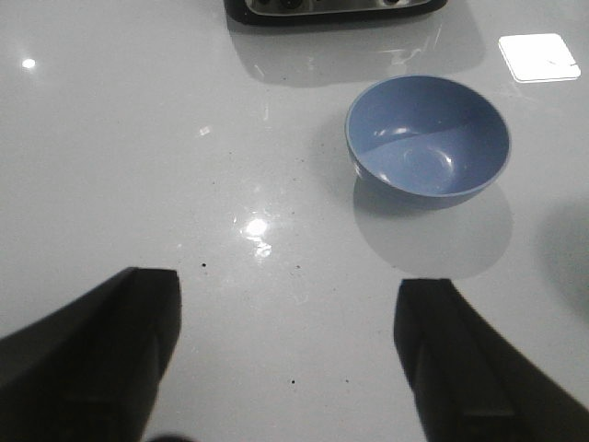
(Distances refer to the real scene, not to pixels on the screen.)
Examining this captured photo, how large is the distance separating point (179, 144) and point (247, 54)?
14.6 centimetres

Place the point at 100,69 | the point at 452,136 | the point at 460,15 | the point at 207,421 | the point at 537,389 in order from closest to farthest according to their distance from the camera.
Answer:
the point at 537,389, the point at 207,421, the point at 452,136, the point at 100,69, the point at 460,15

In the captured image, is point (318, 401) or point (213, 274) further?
point (213, 274)

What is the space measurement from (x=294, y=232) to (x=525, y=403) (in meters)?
0.32

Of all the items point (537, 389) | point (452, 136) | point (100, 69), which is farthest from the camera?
point (100, 69)

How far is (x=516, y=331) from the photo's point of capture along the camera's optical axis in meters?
0.34

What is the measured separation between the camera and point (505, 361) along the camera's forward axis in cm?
8.0

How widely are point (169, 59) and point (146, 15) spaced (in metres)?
0.10

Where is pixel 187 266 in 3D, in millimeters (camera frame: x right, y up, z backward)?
(-89, -54, -371)

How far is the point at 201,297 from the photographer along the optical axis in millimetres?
356

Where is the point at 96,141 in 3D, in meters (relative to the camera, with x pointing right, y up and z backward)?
(-0.198, 0.059, -0.451)

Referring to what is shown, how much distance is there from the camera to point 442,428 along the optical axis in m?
0.08

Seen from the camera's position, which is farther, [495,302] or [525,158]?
[525,158]

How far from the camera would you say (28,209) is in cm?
40.8

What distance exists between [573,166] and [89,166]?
1.488 feet

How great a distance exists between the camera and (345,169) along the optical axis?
0.42 metres

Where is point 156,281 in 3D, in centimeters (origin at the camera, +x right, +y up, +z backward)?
(-3.1, -1.8, -10.3)

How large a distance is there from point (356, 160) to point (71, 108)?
314 mm

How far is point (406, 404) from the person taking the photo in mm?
311

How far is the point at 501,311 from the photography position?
1.132 feet

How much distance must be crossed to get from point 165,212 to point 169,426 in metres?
0.17

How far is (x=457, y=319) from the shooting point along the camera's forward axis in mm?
91

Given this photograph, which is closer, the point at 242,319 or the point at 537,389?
the point at 537,389
